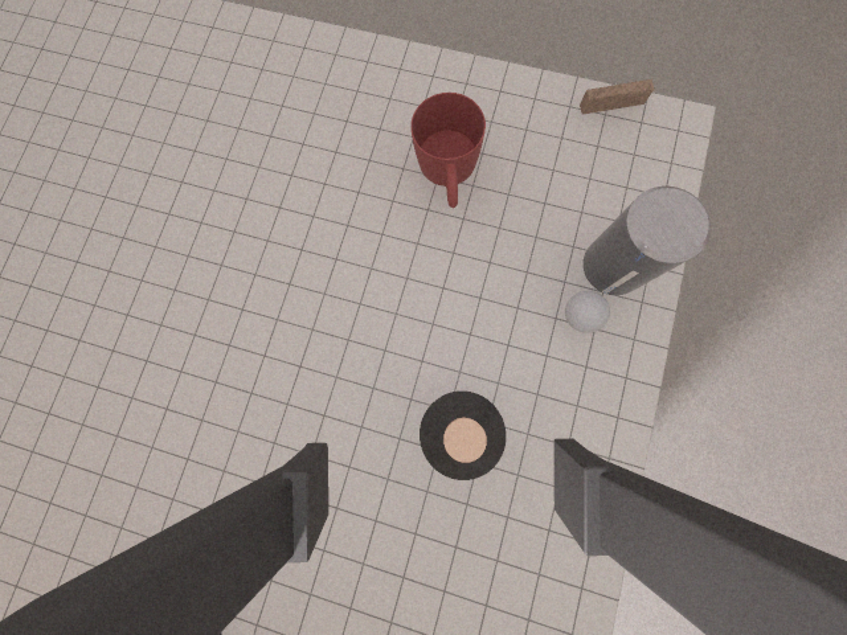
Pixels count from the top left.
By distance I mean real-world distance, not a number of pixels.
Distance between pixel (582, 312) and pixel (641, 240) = 0.096 m
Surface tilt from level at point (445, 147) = 0°
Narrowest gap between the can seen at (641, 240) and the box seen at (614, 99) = 0.151 m
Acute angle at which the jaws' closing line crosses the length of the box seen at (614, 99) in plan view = 8°
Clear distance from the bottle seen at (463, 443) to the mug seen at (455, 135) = 0.190 m
